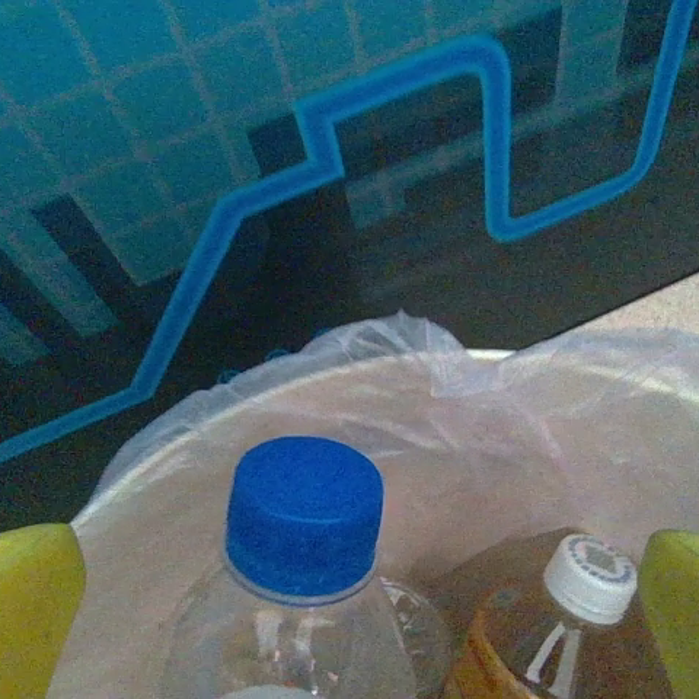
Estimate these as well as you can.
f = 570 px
The white cap at pixel (x=589, y=575) would end up on which side, right or left, if the picture were turned through 360°? Format: JSON
Answer: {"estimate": "right"}
Would an on-camera flash light the white cap at pixel (x=589, y=575) less strongly than the blue cap at pixel (x=305, y=517)? Format: JSON
Answer: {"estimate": "yes"}
Turned a quarter turn counterclockwise, would the blue cap at pixel (x=305, y=517) sit above the white cap at pixel (x=589, y=575) in the picture? Format: JSON
Answer: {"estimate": "no"}
